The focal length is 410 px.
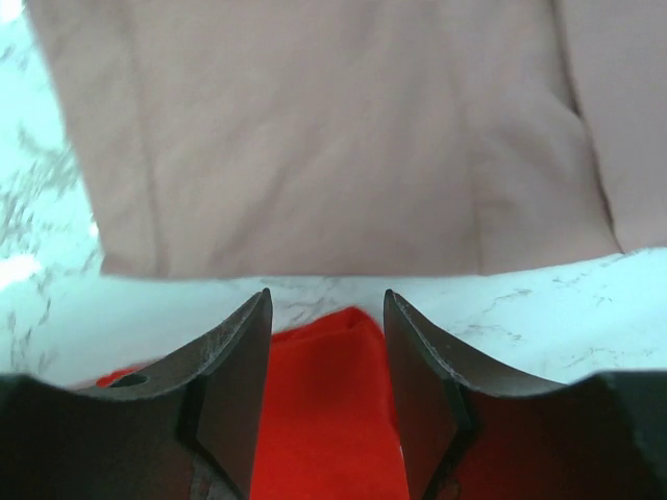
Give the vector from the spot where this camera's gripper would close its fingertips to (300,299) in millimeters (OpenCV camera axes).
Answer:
(-15, 6, 75)

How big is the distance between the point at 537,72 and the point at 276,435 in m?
0.23

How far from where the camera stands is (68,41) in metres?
0.17

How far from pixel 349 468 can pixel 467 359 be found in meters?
0.18

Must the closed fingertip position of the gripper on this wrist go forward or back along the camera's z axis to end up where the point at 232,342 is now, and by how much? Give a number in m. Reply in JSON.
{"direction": "back", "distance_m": 0.048}

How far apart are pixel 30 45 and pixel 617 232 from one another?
11.79 inches

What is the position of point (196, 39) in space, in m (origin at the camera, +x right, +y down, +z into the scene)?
(-0.057, -0.090, 0.171)

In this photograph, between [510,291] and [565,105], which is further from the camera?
[510,291]

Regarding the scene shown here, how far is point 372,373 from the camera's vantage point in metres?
0.22

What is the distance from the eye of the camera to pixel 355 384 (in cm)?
22.6

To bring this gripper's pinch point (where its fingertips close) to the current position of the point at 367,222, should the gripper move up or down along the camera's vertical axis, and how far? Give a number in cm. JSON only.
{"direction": "up", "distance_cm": 3.5}

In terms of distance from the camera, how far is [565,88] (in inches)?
7.57

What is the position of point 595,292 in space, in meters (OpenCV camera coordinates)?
(0.157, 0.024, 0.239)

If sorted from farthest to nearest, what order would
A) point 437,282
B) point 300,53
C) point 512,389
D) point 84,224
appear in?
point 437,282, point 84,224, point 300,53, point 512,389

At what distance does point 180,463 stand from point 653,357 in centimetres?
31.0

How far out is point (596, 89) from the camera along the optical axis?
0.19 meters

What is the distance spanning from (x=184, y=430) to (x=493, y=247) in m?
0.20

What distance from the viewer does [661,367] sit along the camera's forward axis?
26.7 cm

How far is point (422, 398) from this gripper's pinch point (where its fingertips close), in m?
0.07

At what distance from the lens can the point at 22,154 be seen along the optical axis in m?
0.18

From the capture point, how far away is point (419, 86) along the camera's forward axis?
0.19 m

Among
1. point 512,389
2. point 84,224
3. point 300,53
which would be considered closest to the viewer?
point 512,389

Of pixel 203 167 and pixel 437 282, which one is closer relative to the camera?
pixel 203 167

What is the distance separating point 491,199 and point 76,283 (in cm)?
21.9

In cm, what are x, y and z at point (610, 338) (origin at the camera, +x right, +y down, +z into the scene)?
(17.5, 5.5, 25.3)

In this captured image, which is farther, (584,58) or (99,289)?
(99,289)

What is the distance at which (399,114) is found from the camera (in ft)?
0.62
